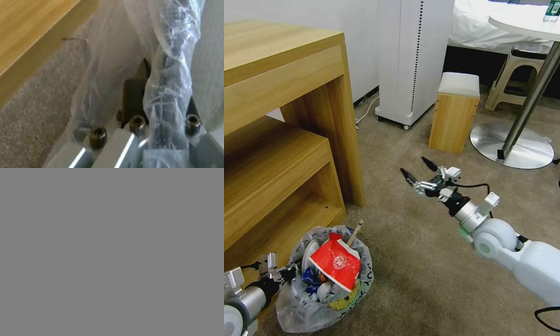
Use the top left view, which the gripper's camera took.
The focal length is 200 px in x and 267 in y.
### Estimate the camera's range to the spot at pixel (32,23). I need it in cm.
22.8 cm

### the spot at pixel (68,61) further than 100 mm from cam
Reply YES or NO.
YES

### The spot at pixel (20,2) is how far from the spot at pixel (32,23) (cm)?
2.2 cm

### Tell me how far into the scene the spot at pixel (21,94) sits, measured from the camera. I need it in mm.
297 mm

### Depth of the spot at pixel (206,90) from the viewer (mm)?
129 mm

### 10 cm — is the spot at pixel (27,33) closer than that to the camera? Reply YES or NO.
NO

